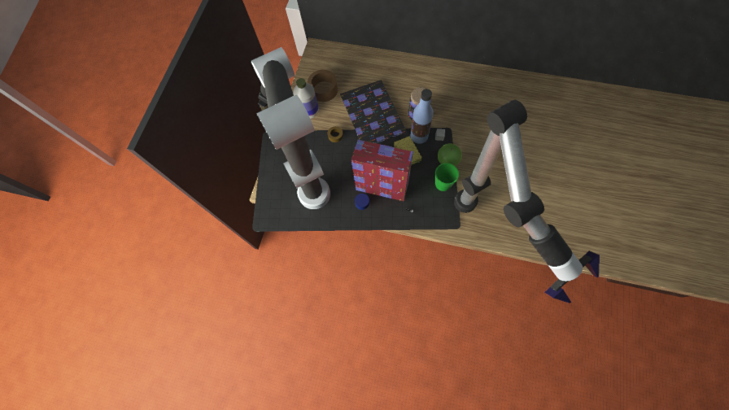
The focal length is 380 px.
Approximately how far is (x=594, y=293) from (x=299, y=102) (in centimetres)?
184.5

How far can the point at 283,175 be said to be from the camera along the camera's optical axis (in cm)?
126.0

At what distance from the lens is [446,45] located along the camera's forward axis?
1.344 meters

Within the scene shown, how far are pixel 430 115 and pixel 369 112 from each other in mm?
257

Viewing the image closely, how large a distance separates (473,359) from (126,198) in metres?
2.083

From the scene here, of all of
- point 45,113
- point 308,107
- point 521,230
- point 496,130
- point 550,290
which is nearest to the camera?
point 496,130

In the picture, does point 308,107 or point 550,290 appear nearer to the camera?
point 550,290

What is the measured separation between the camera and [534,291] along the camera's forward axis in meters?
1.906

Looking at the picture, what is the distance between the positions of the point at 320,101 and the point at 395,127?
288 mm

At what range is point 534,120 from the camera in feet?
4.248

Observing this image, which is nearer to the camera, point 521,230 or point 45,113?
point 521,230

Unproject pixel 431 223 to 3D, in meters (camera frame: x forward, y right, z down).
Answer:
(1.179, 0.209, 0.057)

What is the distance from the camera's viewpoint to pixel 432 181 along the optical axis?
1.228m

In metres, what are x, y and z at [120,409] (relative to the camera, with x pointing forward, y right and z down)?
(1.798, -1.156, 0.970)

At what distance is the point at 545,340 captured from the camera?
182.3cm

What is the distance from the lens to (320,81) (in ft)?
4.560

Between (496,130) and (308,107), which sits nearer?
(496,130)

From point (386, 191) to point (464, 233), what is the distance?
0.270 m

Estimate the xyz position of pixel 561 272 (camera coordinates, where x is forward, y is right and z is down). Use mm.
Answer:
(805, 419, 144)

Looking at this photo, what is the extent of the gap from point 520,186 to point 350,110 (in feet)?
2.427

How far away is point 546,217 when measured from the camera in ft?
3.845

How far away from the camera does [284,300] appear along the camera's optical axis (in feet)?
6.380

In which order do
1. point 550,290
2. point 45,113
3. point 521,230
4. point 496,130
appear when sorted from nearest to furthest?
1. point 496,130
2. point 550,290
3. point 521,230
4. point 45,113
